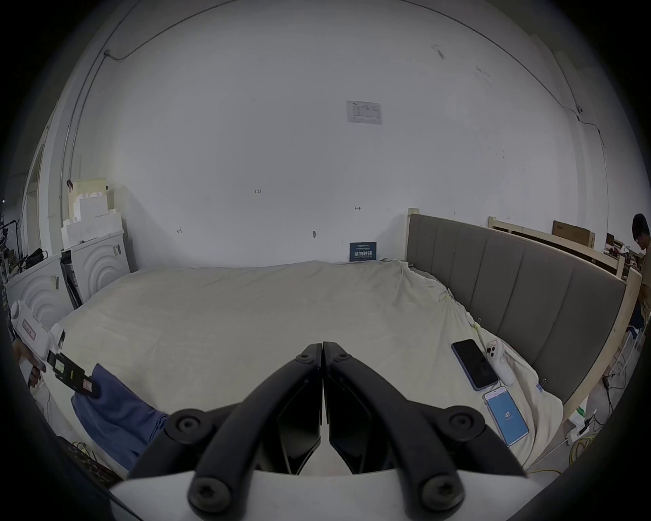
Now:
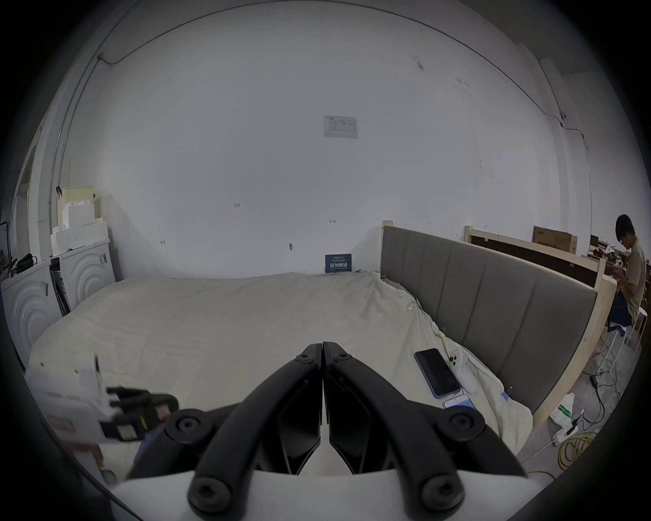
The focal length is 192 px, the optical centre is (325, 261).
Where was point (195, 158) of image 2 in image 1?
[213, 145]
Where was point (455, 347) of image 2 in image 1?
[491, 337]
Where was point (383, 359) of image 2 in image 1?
[421, 350]
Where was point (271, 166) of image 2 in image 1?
[293, 152]
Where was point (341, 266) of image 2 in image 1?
[366, 254]
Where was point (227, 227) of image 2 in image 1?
[247, 214]
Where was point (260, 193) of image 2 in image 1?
[282, 179]
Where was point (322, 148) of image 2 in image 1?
[346, 134]
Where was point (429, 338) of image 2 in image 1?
[465, 328]
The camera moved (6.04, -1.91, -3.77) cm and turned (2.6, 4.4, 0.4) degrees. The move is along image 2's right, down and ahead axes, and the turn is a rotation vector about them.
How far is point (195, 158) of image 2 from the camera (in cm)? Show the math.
Match in image 1: (213, 145)
Lens distortion: too large to triangulate
Depth ≈ 98.5 cm
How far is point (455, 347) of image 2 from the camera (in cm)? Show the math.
Match in image 1: (491, 337)
Lens distortion: too large to triangulate
Depth ≈ 44.7 cm
